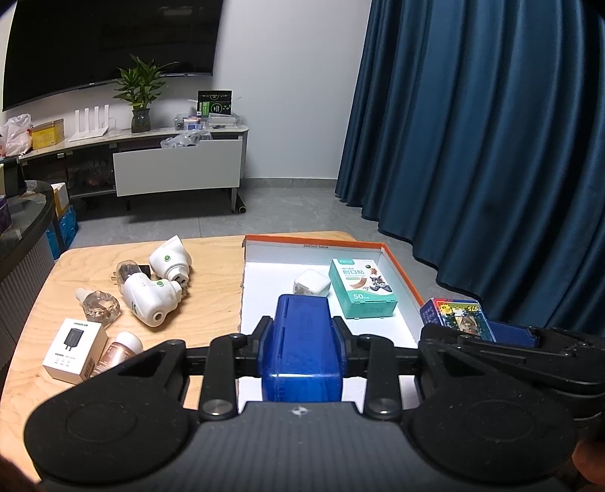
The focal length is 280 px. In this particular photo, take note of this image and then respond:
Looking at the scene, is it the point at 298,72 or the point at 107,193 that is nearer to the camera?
the point at 107,193

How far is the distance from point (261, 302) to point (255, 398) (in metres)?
0.139

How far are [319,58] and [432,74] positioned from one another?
0.731m

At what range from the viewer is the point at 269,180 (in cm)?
179.2

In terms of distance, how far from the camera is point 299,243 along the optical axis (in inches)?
16.72

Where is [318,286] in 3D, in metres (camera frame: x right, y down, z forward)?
(0.020, 0.036, 0.357)

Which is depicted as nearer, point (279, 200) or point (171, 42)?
point (171, 42)

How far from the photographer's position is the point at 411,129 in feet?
3.836

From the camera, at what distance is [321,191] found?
189.8 cm

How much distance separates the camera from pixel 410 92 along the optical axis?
117.6 centimetres

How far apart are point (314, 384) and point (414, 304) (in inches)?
11.21

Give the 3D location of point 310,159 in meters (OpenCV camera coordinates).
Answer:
(0.050, -0.657, 1.799)

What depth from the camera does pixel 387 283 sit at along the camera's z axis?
37.6 cm

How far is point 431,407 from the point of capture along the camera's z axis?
54mm

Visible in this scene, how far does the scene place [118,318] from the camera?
11.46 inches

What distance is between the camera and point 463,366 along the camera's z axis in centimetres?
7.7

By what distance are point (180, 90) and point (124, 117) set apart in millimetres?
357

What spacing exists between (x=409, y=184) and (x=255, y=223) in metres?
0.793

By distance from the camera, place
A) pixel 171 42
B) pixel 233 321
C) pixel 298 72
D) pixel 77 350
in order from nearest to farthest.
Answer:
pixel 77 350 < pixel 233 321 < pixel 171 42 < pixel 298 72

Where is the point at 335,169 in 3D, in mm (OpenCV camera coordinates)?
(229, -622, 1909)

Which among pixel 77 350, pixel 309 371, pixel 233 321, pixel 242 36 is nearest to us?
pixel 309 371

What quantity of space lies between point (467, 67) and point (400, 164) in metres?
0.611

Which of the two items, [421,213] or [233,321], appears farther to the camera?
[421,213]
